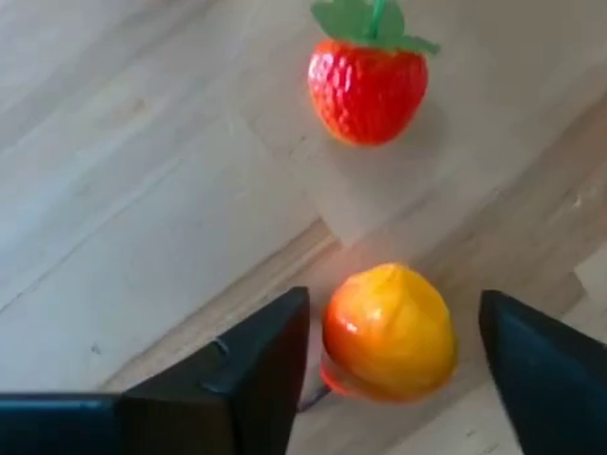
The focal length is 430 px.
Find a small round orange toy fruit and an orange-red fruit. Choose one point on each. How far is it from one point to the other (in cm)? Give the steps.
Small round orange toy fruit: at (387, 331), depth ≈ 8.8 cm
Orange-red fruit: at (368, 80), depth ≈ 8.6 cm
Gap in the image plane ≈ 5.2 cm
Depth gap = 8.8 - 8.6 = 0.2 cm
Total distance = √(gap in the image plane² + depth gap²) = √(5.2² + 0.2²) = 5.2 cm
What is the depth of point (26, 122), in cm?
9.3
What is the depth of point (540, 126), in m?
0.111
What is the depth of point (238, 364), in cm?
6.7
